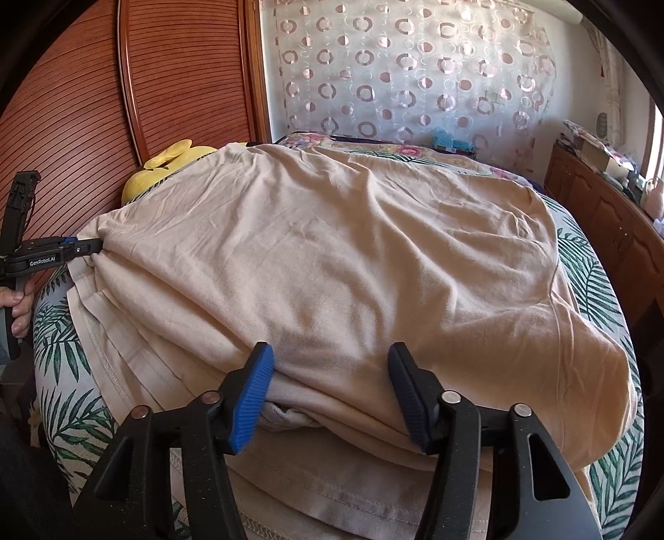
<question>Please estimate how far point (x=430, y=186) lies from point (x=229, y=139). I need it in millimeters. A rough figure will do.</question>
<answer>~1148 mm.</answer>
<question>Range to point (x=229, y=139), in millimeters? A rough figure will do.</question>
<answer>~1029 mm.</answer>
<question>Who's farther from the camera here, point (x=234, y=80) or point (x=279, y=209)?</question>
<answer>Point (x=234, y=80).</answer>
